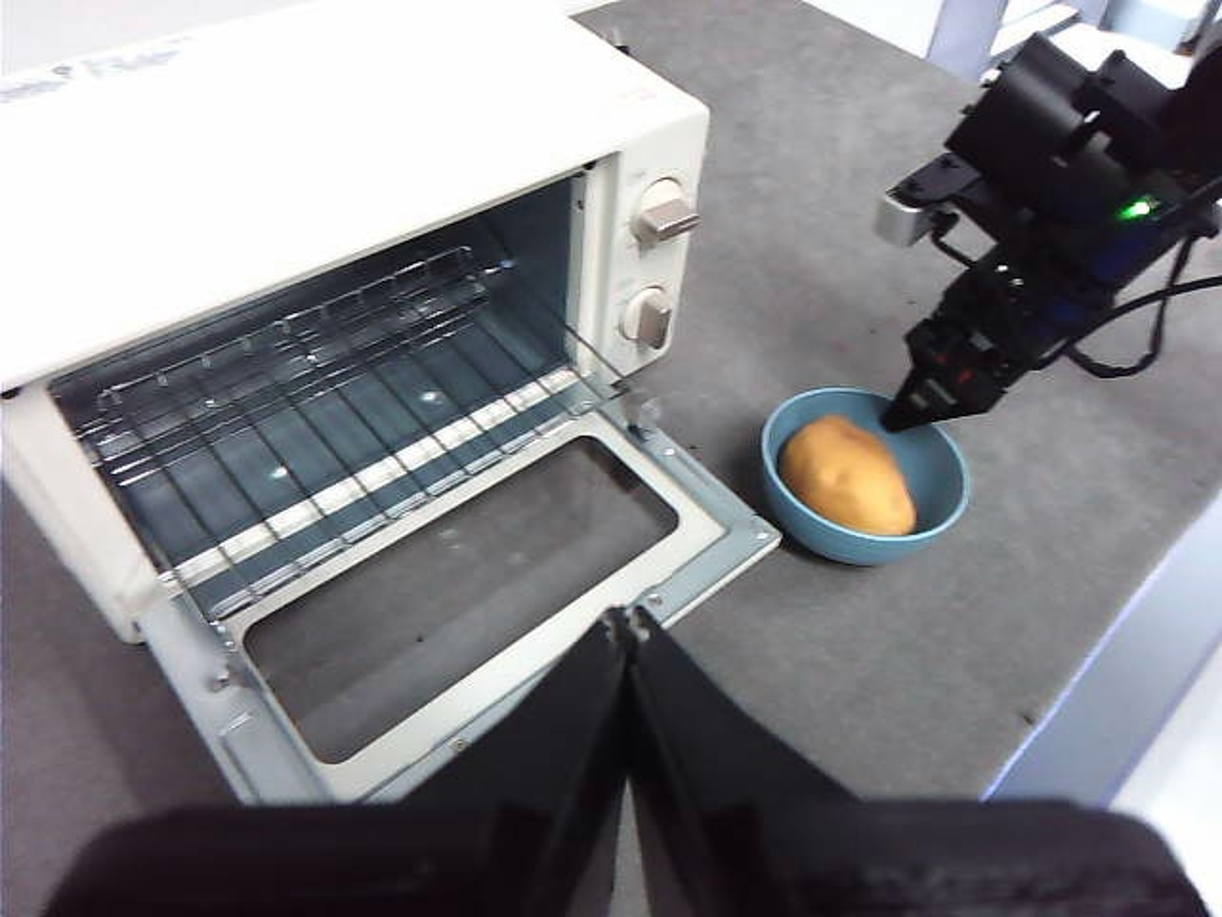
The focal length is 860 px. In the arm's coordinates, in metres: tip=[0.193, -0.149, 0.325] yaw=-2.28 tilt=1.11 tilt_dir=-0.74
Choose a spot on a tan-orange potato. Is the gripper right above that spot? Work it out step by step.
Tan-orange potato: pixel (850, 476)
Going straight down, the gripper lands: below the image
Error right in the image ≈ 0.144 m
Error up in the image ≈ 0.268 m
Image right, in the arm's axes = (cos(yaw), sin(yaw)) = (cos(-2.28), sin(-2.28)) = (-0.651, -0.759)
Image up, in the arm's axes = (-sin(yaw), cos(yaw)) = (0.759, -0.651)
Move = error right · image right + error up · image up = 0.144 · (-0.651, -0.759) + 0.268 · (0.759, -0.651) = (0.110, -0.284) m
Goal = tip + move = (0.193, -0.149) + (0.110, -0.284) = (0.303, -0.433) m
Length of the move = √(0.110² + (-0.284)²) = 0.305 m
Lined up (within 0.02 m)? 0.305 ≥ 0.02, so no
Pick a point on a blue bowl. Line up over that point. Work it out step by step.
Blue bowl: pixel (862, 553)
Going straight down, the gripper lands: below the image
Error right in the image ≈ 0.151 m
Error up in the image ≈ 0.234 m
Image right, in the arm's axes = (cos(yaw), sin(yaw)) = (cos(-2.28), sin(-2.28)) = (-0.651, -0.759)
Image up, in the arm's axes = (-sin(yaw), cos(yaw)) = (0.759, -0.651)
Move = error right · image right + error up · image up = 0.151 · (-0.651, -0.759) + 0.234 · (0.759, -0.651) = (0.079, -0.267) m
Goal = tip + move = (0.193, -0.149) + (0.079, -0.267) = (0.272, -0.416) m
Length of the move = √(0.079² + (-0.267)²) = 0.278 m
Lined up already (within 0.02 m)? 0.278 ≥ 0.02, so no
